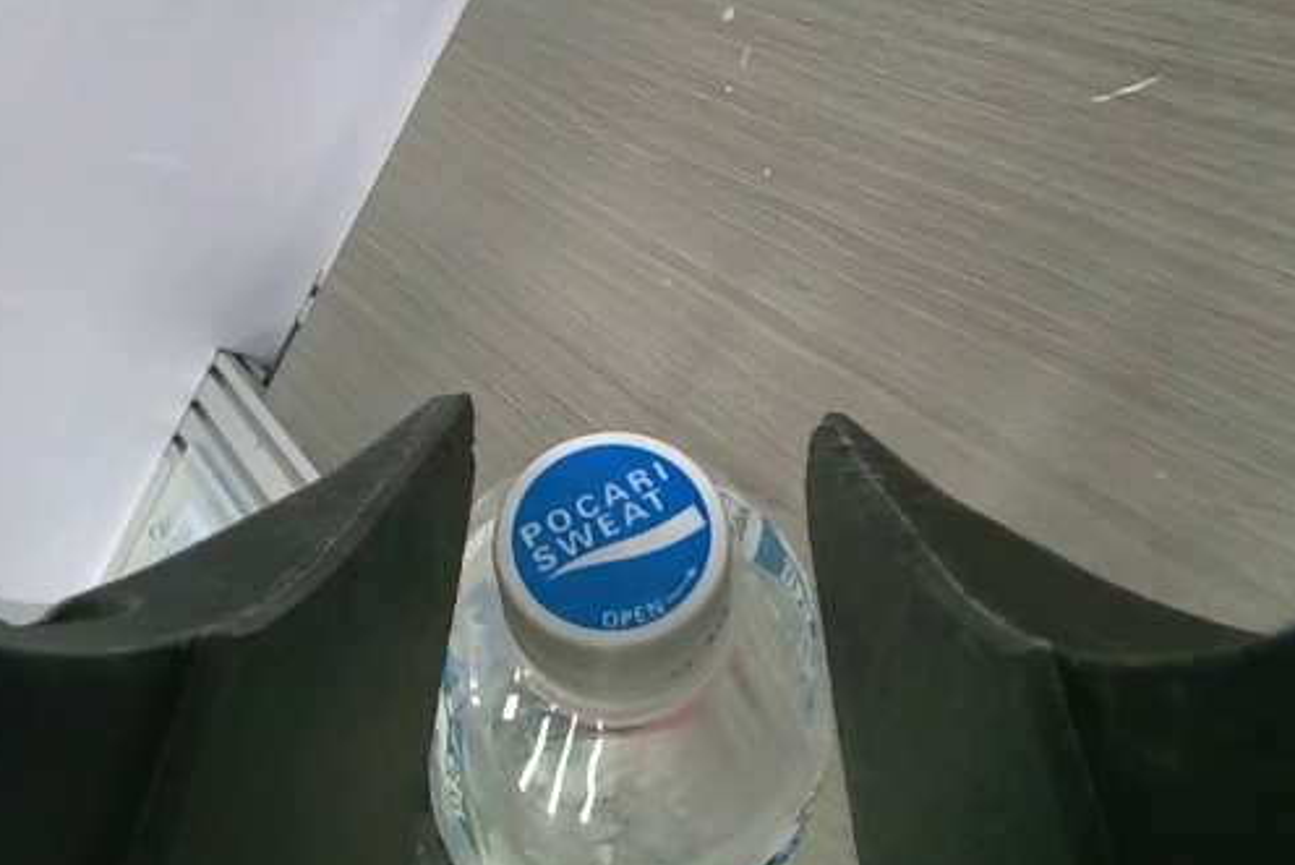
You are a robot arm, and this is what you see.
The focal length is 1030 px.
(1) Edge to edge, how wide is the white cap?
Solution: About 3.0 centimeters across.
